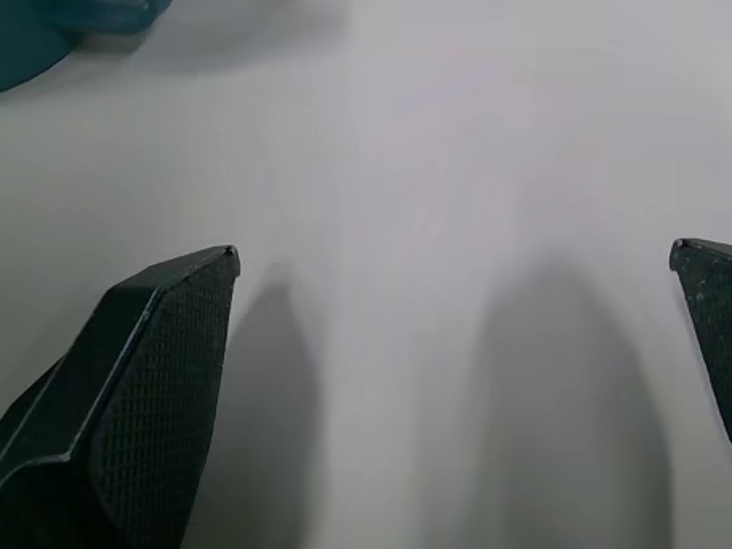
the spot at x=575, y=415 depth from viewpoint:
98 mm
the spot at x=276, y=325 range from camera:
108 mm
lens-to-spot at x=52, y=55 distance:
149 mm
